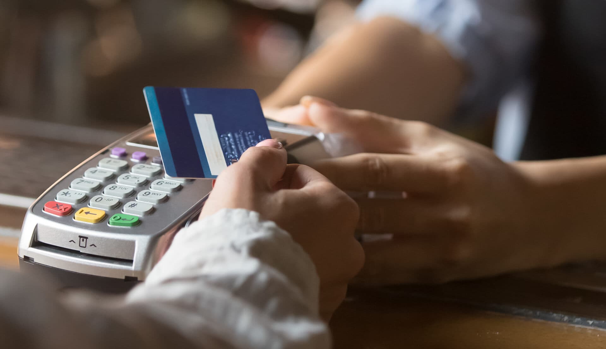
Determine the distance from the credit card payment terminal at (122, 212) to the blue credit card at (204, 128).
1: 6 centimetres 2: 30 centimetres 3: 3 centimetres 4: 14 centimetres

1: 6 centimetres

